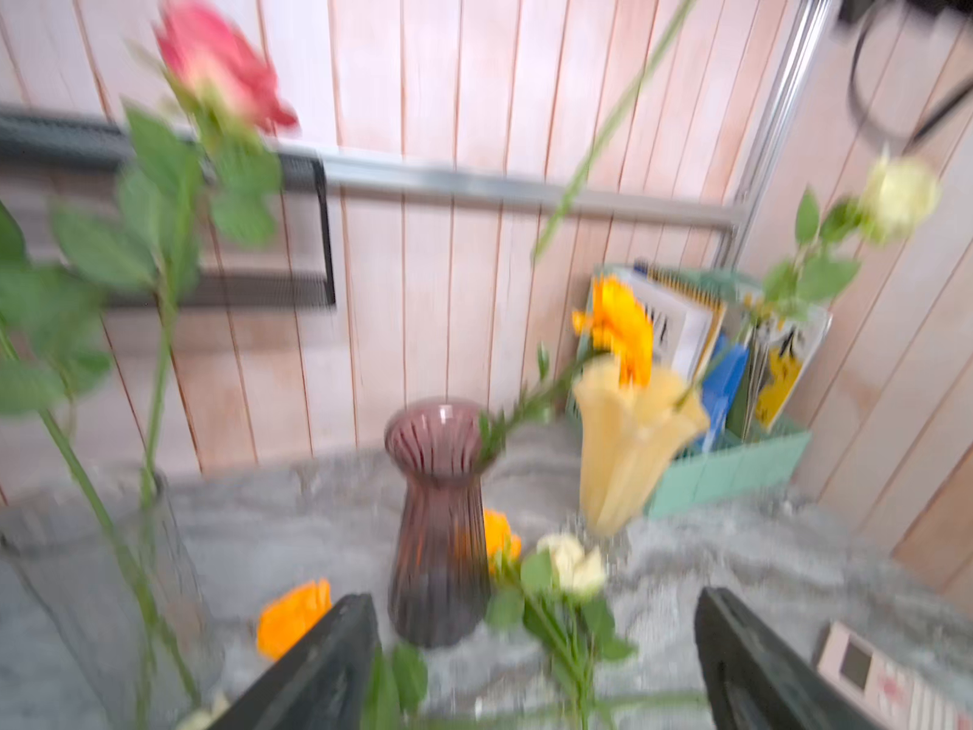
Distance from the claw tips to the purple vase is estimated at 26.4 centimetres.
